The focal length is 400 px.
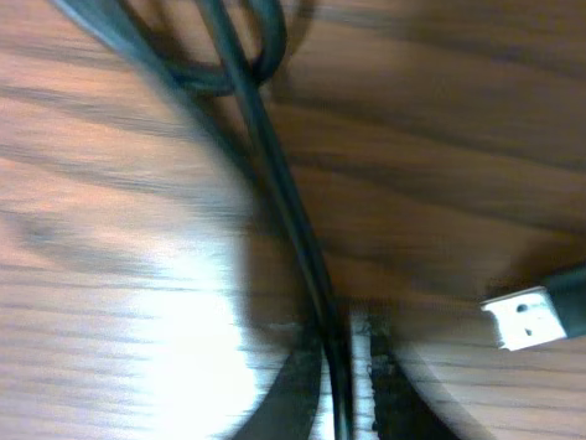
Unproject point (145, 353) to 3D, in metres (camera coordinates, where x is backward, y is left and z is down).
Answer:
(-0.103, 0.036, 0.033)

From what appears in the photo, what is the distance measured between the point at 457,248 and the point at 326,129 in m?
0.039

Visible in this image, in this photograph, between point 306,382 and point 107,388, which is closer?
point 306,382

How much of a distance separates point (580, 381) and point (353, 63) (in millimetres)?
91

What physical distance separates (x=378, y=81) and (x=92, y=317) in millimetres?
87

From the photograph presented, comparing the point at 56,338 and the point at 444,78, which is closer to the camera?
the point at 444,78

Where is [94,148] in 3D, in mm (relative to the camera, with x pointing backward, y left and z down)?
(-93, 44, -16)

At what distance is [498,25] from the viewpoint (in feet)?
0.251

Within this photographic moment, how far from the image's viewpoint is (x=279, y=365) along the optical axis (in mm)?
99

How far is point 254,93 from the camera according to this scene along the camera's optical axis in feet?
0.269

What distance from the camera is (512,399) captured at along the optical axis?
9.3 centimetres

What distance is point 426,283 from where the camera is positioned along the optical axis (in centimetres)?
9.0

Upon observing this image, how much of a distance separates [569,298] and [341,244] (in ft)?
0.162

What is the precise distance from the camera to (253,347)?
99mm

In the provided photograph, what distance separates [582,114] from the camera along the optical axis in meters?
0.078

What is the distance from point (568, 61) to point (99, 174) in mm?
103

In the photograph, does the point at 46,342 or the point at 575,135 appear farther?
the point at 46,342

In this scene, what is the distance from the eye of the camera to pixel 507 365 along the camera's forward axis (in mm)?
92

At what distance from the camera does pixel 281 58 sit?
0.082 m

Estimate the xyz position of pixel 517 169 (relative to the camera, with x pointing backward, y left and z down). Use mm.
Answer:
(-82, -48, -11)
